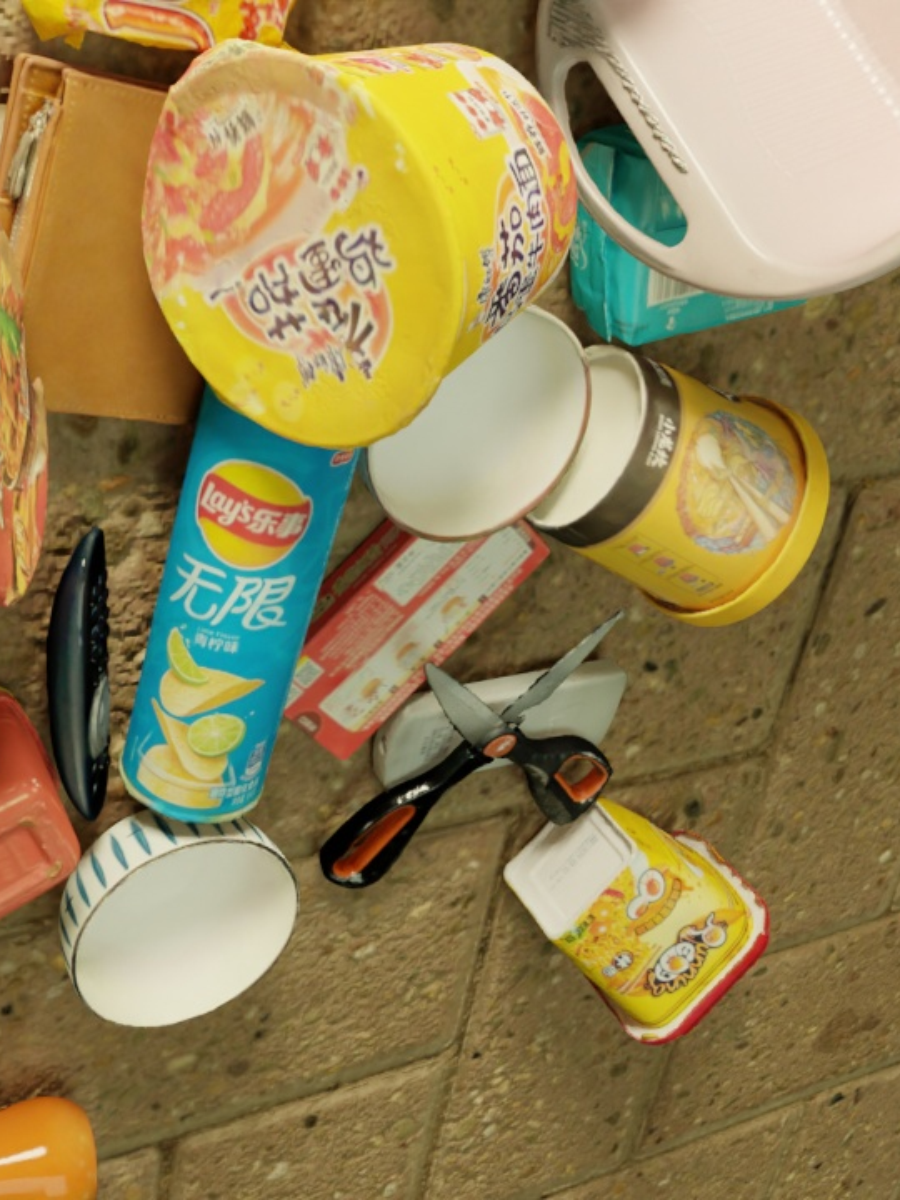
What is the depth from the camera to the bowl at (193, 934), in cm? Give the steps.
Edges: (59, 911), (298, 911)
True size across the line of sight ~ 11.8 cm
Apparent size = 298 - 59 = 239 px
Focal length ~ 1530 px
Distance = focal length * true size / apparent size = 1530 * 11.8 / 239 = 75.5 cm
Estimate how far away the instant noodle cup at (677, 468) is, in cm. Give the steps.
Edges: (573, 456), (816, 543)
True size across the line of sight ~ 12.5 cm
Apparent size = sqrt((816 - 573)**2 + (543 - 456)**2) = 258 px
Distance = focal length * true size / apparent size = 1530 * 12.5 / 258 = 74.1 cm
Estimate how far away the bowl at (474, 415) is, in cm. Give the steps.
Edges: (392, 521), (583, 348)
True size across the line of sight ~ 11.6 cm
Apparent size = sqrt((583 - 392)**2 + (521 - 348)**2) = 258 px
Distance = focal length * true size / apparent size = 1530 * 11.6 / 258 = 68.8 cm
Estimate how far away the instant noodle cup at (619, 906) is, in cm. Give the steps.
Edges: (544, 824), (719, 999)
True size across the line of sight ~ 15.0 cm
Apparent size = sqrt((719 - 544)**2 + (999 - 824)**2) = 247 px
Distance = focal length * true size / apparent size = 1530 * 15.0 / 247 = 92.9 cm
